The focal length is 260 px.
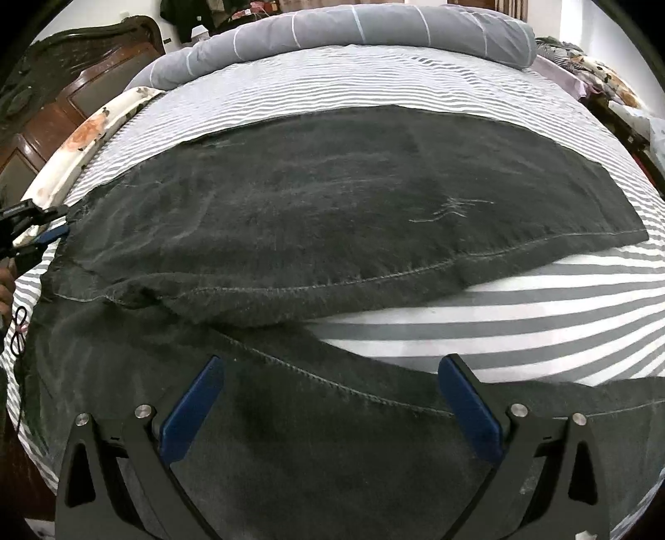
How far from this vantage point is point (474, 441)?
66 millimetres

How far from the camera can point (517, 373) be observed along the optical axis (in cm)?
10.8

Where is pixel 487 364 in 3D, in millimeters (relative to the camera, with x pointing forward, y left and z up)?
(115, -86, -45)

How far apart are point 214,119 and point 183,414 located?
0.381 m

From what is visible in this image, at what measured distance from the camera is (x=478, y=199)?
159 mm

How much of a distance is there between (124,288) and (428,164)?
249mm

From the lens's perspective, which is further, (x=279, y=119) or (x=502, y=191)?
(x=279, y=119)

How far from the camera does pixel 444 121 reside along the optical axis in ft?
0.717

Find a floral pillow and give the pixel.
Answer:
[83, 137]

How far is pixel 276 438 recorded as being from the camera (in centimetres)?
11.2

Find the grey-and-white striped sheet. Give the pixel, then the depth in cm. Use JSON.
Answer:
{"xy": [498, 315], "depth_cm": 12.4}

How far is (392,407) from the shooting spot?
0.114 metres

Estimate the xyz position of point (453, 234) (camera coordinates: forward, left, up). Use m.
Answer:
(0.148, -0.078, 0.029)

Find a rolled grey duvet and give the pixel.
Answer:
(353, 29)

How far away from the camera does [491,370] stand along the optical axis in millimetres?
113

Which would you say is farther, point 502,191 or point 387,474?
point 502,191

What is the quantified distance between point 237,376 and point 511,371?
15.3 cm

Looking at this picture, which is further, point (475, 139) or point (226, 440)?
point (475, 139)

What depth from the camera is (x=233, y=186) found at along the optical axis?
20.4cm

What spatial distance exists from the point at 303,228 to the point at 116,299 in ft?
0.478

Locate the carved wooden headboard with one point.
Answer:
[62, 83]
